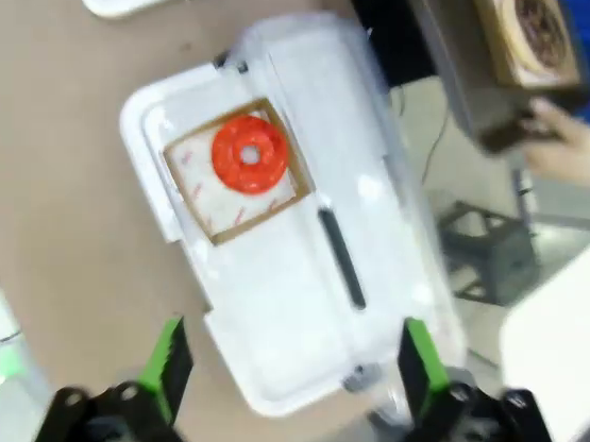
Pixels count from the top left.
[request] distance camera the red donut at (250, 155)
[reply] 43.8 cm.
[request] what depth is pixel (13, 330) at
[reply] 52.7 cm.
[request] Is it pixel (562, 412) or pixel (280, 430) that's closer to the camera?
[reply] Pixel (280, 430).
